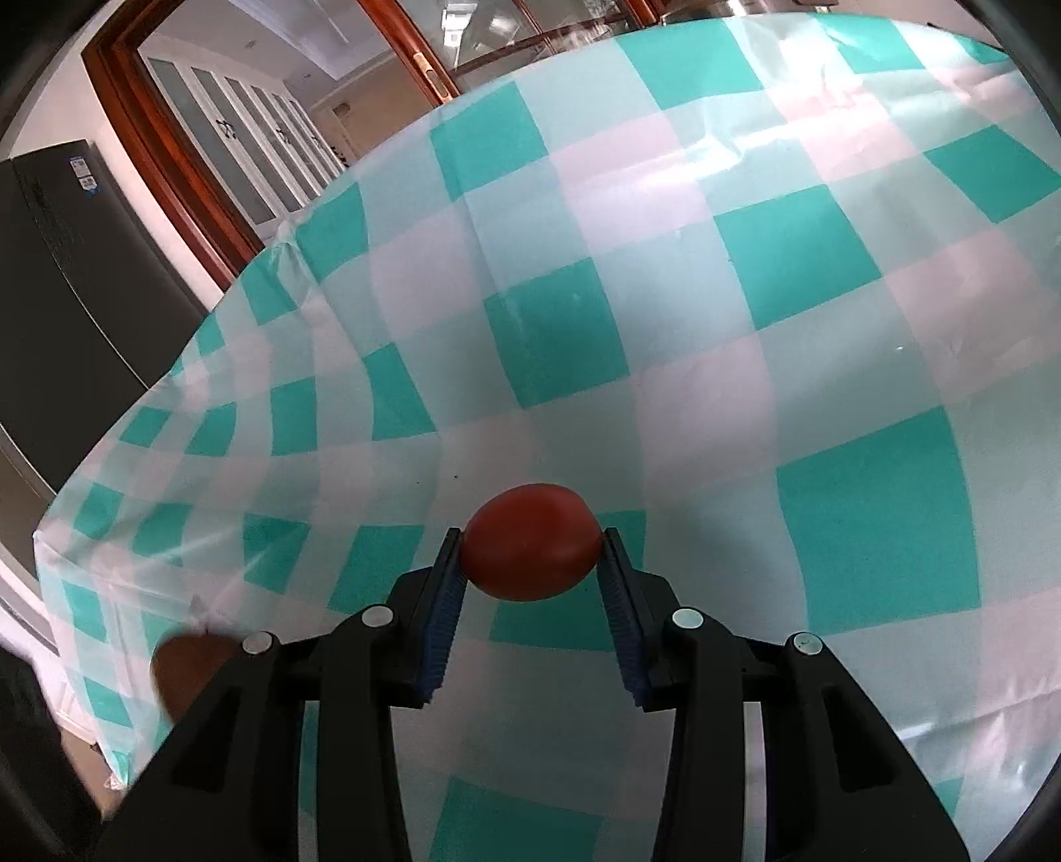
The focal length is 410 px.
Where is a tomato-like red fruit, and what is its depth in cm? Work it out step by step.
Position in the image: (532, 543)
Edge pixels: (468, 578), (590, 510)
Apparent size = sqrt((590 - 468)**2 + (578 - 510)**2) = 140 px
Real size ~ 3.9 cm
Distance from the camera = focal length * real size / apparent size = 410 * 3.9 / 140 = 11.4 cm
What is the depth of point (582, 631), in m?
0.130
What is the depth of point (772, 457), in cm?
11.7
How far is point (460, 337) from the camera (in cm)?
19.9
